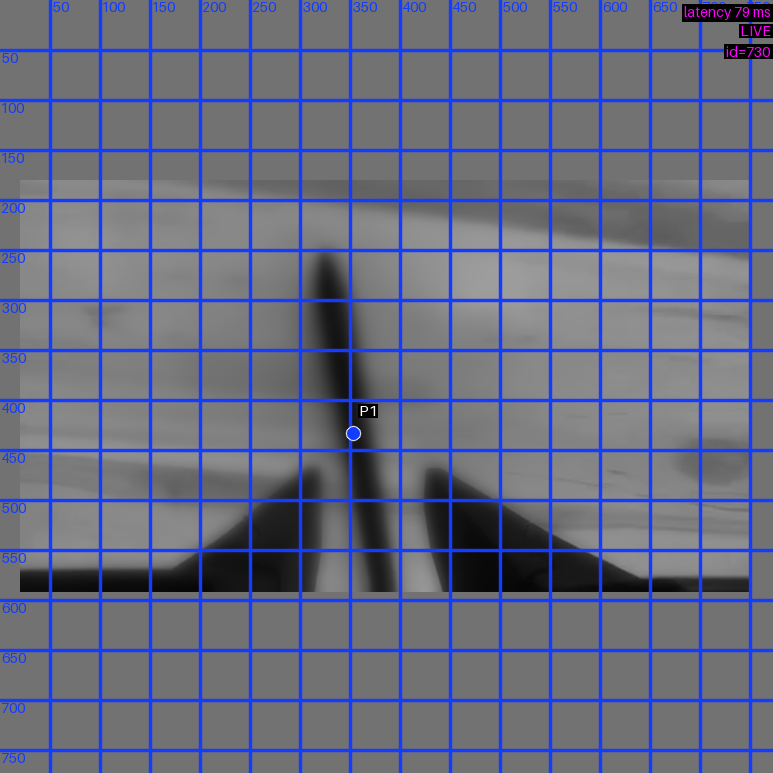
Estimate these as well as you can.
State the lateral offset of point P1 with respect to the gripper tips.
Left: 0.6 cm.
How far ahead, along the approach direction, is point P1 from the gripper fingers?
About 3.5 cm.
